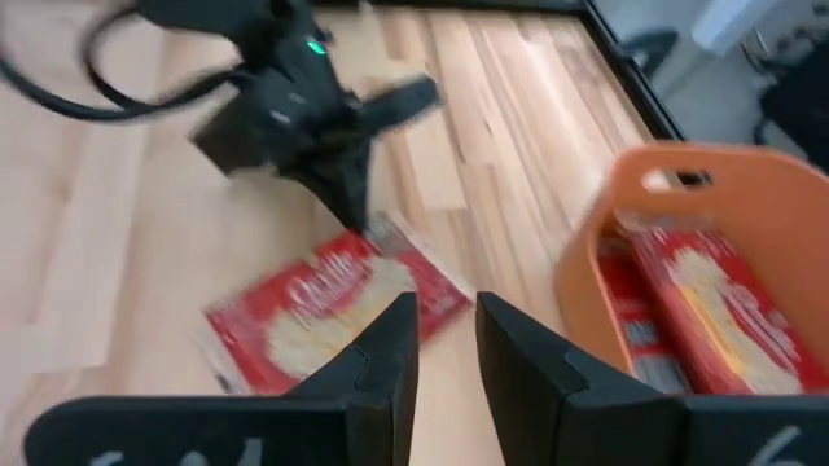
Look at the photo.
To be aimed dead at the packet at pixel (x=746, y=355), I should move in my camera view down.
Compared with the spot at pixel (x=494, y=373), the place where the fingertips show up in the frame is higher.
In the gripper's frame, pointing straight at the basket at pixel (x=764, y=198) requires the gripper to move down.
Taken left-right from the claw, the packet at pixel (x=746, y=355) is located 216 mm to the right.
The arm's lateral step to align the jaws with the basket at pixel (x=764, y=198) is 260 mm to the right.
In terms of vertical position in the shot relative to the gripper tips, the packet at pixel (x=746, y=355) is further down.
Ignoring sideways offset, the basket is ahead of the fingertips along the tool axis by 212 mm.
